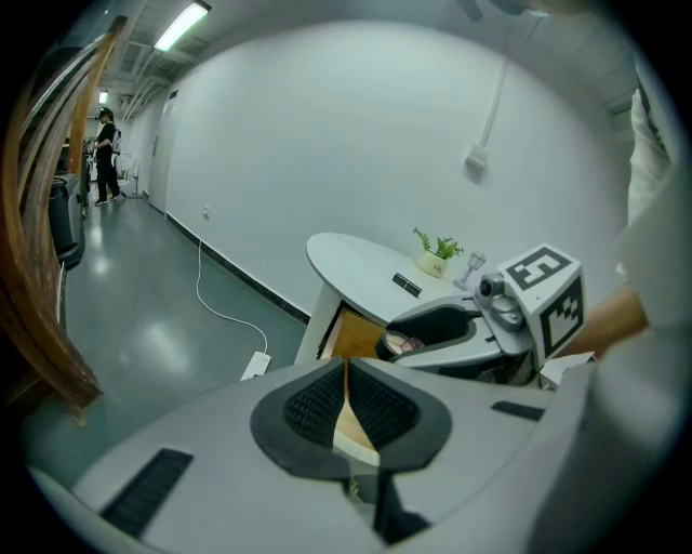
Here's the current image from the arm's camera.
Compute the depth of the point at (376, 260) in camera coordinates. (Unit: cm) 50.4 centimetres
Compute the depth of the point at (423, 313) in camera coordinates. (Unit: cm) 19.1 centimetres
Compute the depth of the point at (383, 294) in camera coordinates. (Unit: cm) 30.8 centimetres
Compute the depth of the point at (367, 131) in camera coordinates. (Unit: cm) 66.6 centimetres
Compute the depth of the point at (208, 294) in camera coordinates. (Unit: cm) 98.7 centimetres
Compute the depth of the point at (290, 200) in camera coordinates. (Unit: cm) 91.0 centimetres
